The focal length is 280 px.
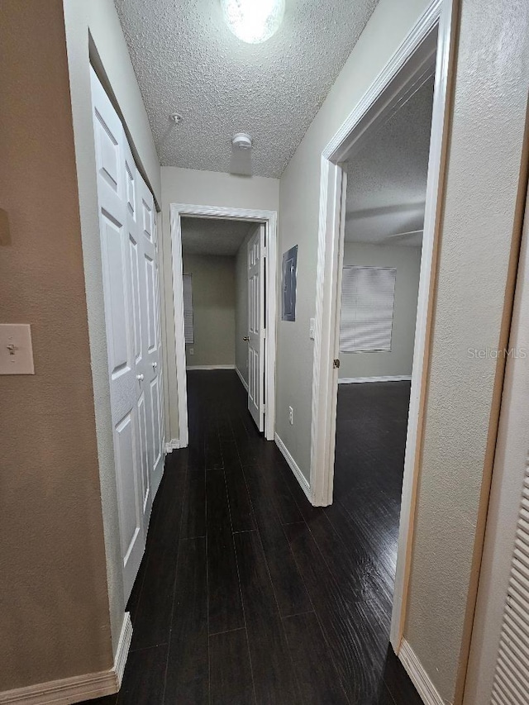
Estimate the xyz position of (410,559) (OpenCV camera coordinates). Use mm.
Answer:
(523, 741, 1021)

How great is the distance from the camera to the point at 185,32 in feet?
4.07

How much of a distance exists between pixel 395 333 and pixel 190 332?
3900mm

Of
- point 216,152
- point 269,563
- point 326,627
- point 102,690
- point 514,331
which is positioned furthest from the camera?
point 216,152

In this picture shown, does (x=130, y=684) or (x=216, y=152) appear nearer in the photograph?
(x=130, y=684)

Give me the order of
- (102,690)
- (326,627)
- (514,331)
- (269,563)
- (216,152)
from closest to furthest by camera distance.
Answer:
1. (514,331)
2. (102,690)
3. (326,627)
4. (269,563)
5. (216,152)

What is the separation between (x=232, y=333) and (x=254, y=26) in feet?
16.7

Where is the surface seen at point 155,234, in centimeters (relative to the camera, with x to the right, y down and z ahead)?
(-84, -92, 221)

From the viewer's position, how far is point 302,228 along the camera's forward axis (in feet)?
6.67

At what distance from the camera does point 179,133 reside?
1935mm

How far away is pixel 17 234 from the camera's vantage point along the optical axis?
74 centimetres

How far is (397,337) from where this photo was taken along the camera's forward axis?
5.07 m

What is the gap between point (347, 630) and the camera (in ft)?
3.83

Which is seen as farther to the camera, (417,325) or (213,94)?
(213,94)

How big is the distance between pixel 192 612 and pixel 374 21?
8.45 feet

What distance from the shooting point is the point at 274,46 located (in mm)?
1302

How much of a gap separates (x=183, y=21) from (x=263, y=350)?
2.14 metres

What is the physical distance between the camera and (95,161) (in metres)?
0.90

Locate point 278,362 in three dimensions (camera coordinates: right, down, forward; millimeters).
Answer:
(137, 94, 2691)

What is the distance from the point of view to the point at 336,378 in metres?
1.83

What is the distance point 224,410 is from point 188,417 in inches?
18.7

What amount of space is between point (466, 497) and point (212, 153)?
255cm
